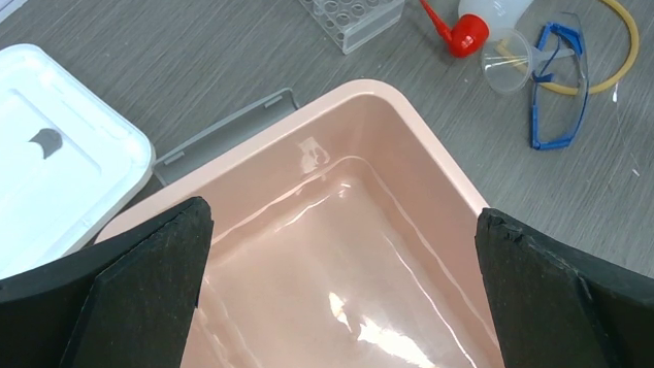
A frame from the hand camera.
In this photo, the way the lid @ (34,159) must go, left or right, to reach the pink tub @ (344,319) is right.
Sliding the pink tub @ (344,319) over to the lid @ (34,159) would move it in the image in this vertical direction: up.
